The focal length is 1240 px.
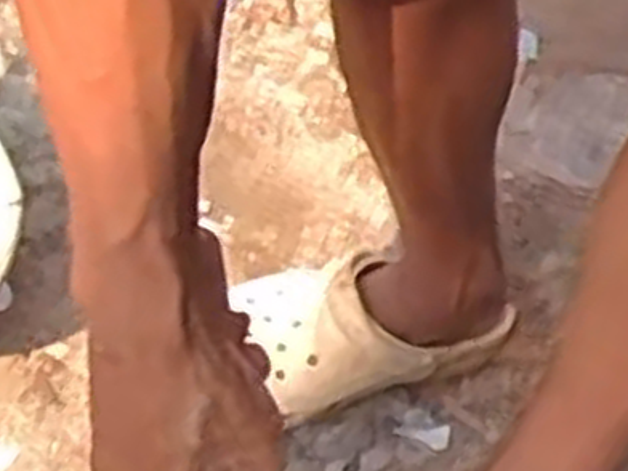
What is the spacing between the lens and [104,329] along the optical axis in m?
0.45

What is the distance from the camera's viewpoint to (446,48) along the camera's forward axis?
0.65 metres

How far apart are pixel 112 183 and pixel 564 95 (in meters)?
0.77

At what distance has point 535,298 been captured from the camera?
99.6cm

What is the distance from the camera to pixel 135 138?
41.1 cm

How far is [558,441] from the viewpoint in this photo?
0.68 metres

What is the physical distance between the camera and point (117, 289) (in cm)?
43.6

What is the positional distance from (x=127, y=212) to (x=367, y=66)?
0.29m

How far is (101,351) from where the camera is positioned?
1.509 feet

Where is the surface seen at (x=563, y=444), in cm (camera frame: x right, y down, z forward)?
(13.1, 11.2, 67.9)

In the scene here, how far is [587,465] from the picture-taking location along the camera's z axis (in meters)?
0.68

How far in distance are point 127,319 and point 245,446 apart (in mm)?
75

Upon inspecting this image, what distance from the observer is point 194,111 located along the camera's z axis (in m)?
0.43

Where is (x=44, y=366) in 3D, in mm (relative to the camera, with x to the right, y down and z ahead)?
(-190, 92, 858)

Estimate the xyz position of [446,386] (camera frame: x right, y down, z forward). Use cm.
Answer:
(9.2, 10.8, 89.6)

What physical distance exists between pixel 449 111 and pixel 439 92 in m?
0.02
